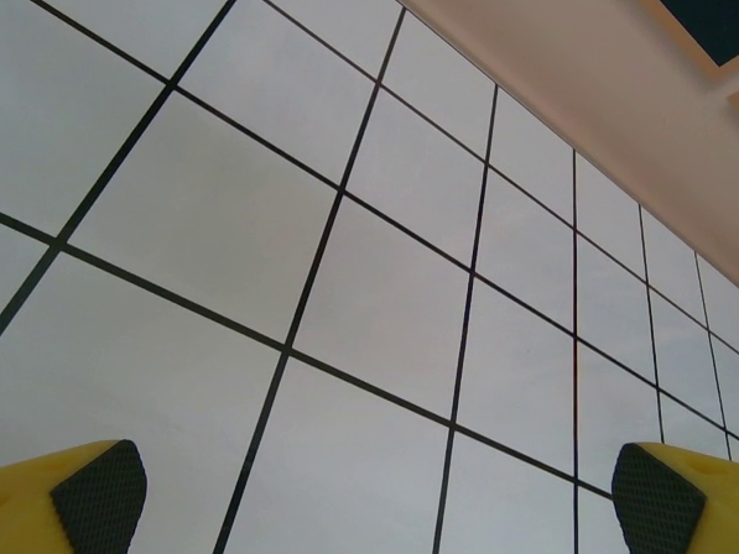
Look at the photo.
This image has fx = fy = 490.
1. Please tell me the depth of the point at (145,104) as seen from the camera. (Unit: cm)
22.9cm
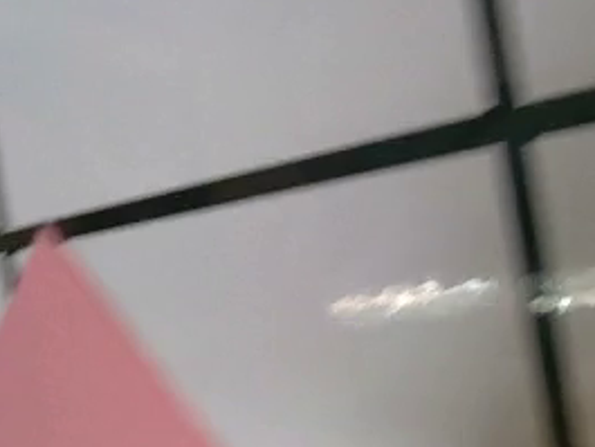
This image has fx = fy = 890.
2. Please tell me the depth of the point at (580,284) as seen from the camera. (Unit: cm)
9.4cm
